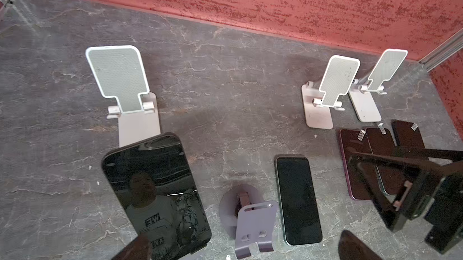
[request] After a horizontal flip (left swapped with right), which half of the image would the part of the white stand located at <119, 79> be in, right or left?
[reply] Right
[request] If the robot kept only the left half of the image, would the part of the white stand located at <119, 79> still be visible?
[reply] Yes
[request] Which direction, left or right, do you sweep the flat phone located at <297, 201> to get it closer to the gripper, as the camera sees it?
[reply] Left
